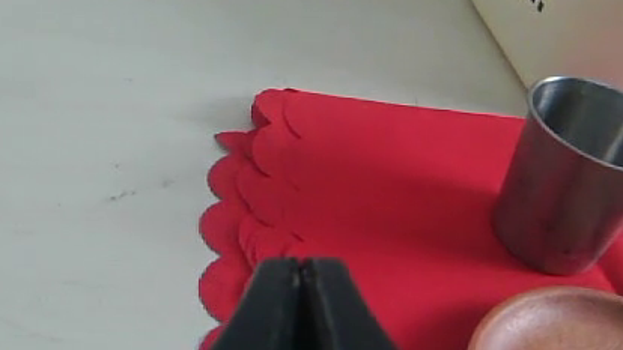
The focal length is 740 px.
Is the cup near (584, 171) inside 50 centimetres of the manipulator's finger tips? -> yes
